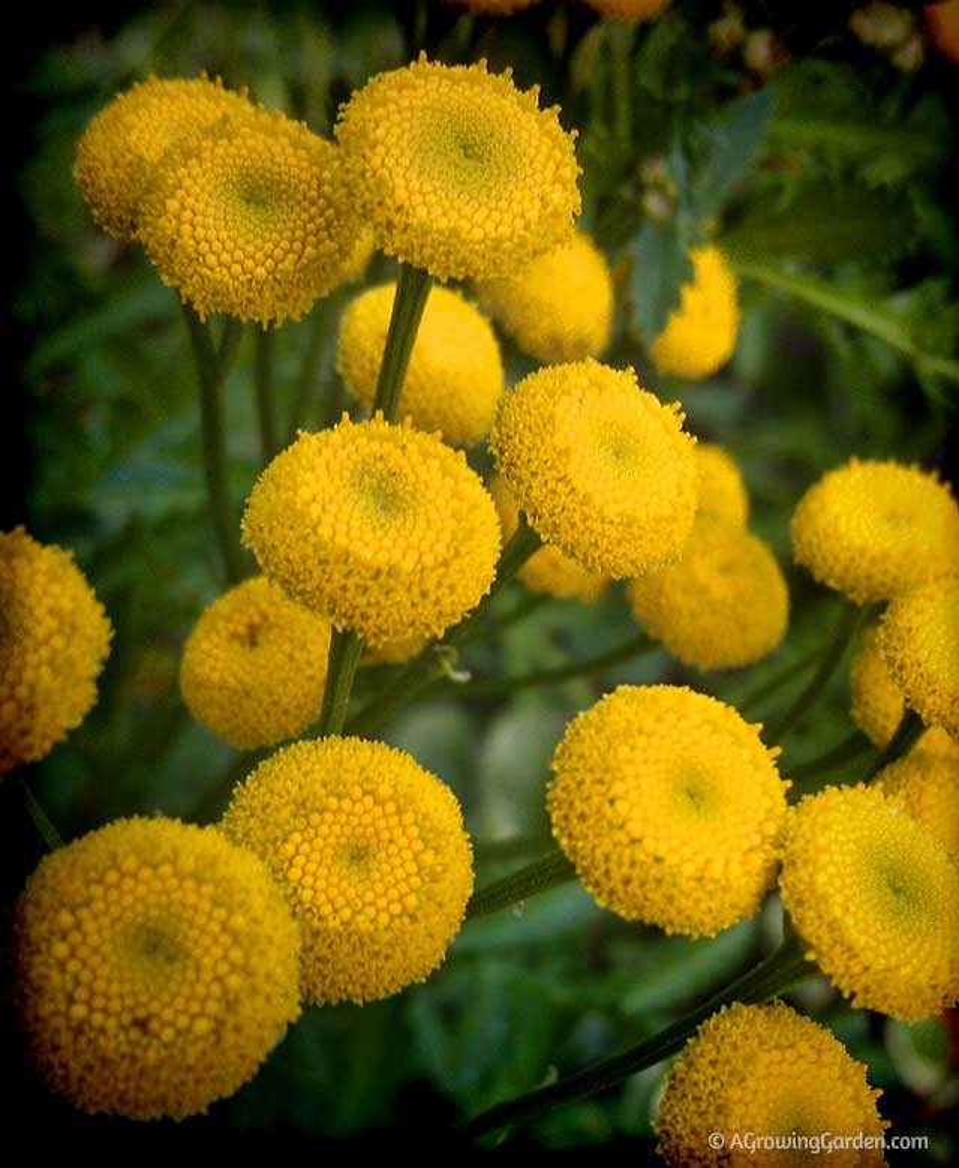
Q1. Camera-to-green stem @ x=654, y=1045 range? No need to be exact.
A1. 71 millimeters

